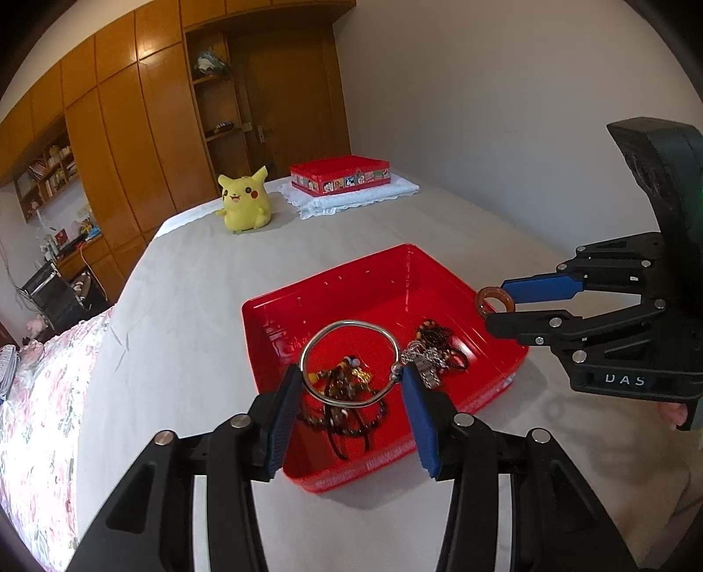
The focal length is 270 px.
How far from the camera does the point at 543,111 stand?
63.7 centimetres

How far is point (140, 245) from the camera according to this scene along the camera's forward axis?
166.8 cm

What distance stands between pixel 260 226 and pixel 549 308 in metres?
0.646

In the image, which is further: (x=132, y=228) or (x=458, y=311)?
(x=132, y=228)

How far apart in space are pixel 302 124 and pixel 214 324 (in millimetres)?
2497

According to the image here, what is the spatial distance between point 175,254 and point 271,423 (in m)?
0.728

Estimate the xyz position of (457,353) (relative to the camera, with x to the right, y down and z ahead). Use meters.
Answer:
(0.126, 0.064, 0.299)

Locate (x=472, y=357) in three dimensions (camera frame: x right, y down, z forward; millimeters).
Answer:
(144, 69, 294)

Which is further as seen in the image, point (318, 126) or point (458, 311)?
point (318, 126)

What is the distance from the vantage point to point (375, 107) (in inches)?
67.38

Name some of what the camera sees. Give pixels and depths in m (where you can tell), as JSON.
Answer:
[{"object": "yellow plush toy", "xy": [244, 198], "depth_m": 0.568}, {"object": "silver chain", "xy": [432, 352]}, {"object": "silver bangle", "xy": [352, 324]}, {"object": "closed red tin", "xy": [341, 174], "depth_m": 0.674}, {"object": "red open box", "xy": [334, 286], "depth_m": 0.361}, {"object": "brown wooden ring", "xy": [490, 299]}]

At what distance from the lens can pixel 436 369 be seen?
0.281m

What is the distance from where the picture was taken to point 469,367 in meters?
0.285

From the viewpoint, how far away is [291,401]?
9.8 cm

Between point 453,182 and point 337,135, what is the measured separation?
1.585 m

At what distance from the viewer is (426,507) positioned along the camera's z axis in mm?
178

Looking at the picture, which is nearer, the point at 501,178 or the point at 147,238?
the point at 501,178

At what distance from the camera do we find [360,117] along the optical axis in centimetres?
200.6
